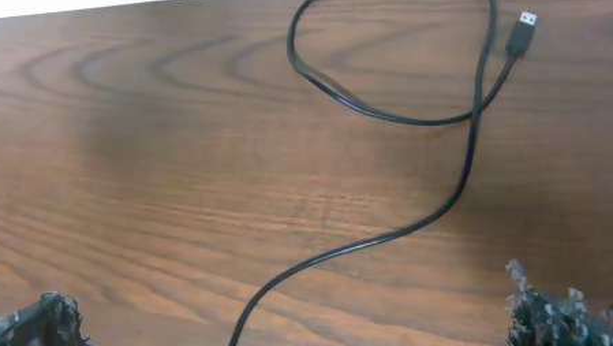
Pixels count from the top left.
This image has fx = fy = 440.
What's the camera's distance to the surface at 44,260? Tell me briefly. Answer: I'd say 393 mm.
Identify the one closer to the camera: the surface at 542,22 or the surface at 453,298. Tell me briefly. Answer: It looks like the surface at 453,298 is nearer.
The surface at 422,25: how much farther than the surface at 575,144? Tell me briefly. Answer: Roughly 84 mm farther from the camera.
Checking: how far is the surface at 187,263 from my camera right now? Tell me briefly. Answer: That's 356 mm.
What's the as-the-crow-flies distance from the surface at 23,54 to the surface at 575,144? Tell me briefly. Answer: Around 616 mm, point to point.
